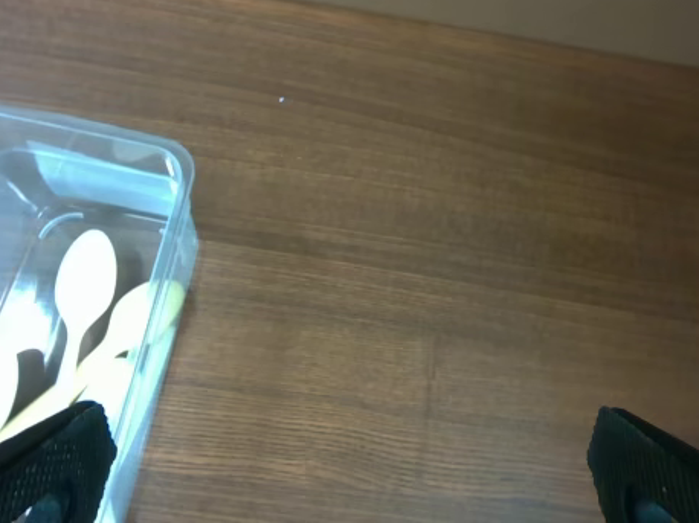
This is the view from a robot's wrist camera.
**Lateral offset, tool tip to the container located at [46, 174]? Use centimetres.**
left 19 centimetres

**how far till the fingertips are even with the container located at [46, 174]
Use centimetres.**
about 23 centimetres

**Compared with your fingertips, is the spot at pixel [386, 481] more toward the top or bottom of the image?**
bottom

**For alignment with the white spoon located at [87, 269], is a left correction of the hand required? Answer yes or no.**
yes

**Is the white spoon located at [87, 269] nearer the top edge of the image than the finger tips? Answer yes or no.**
yes

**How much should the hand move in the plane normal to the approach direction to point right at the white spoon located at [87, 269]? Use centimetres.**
left 17 centimetres, then down 7 centimetres

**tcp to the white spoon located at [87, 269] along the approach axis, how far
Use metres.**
about 0.21 metres

